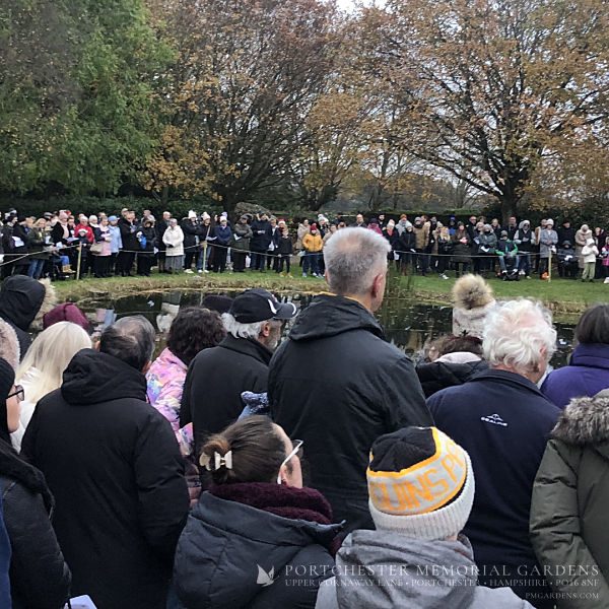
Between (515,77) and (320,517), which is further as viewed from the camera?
(515,77)

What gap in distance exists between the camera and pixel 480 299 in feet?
18.4

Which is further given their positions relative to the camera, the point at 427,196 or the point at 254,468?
the point at 427,196

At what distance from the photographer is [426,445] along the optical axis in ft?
7.02

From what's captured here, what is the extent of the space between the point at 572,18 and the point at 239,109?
542 inches

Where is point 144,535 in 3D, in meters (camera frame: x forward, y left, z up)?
(3.12, 0.65, -0.93)

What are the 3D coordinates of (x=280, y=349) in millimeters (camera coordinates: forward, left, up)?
(3281, 101, -192)

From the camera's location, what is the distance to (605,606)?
263cm

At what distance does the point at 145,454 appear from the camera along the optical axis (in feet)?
9.96

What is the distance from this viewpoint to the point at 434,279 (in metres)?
24.5

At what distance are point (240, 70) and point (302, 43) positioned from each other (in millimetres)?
3053

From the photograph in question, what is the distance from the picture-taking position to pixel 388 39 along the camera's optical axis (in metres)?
31.1

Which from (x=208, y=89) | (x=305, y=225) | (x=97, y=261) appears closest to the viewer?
(x=97, y=261)

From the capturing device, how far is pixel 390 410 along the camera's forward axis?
115 inches

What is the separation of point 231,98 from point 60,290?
1765 cm

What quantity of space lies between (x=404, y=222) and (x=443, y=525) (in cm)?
2413

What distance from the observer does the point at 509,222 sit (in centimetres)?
2714

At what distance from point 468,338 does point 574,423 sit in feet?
5.79

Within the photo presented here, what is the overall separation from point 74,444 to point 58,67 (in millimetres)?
20883

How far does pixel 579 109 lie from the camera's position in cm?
2872

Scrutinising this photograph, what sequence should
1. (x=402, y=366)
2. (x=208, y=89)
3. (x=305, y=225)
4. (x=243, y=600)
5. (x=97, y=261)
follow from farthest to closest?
1. (x=208, y=89)
2. (x=305, y=225)
3. (x=97, y=261)
4. (x=402, y=366)
5. (x=243, y=600)

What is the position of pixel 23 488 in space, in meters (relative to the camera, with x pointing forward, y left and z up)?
(2.28, 0.83, -0.54)

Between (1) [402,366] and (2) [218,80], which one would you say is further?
(2) [218,80]
